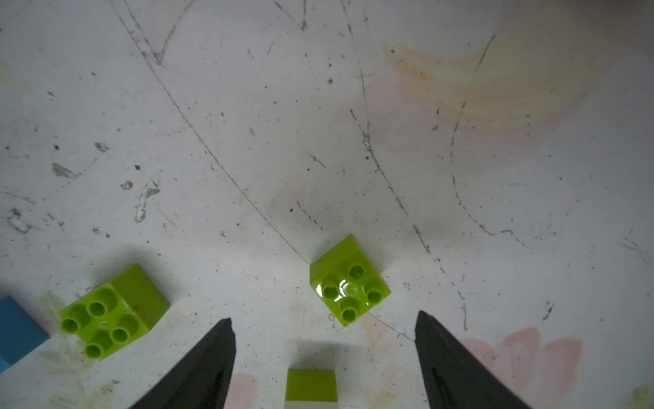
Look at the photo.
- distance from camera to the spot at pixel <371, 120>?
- 124 millimetres
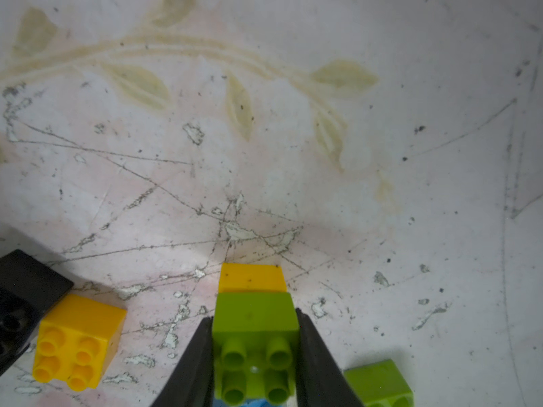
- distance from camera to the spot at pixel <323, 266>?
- 127 millimetres
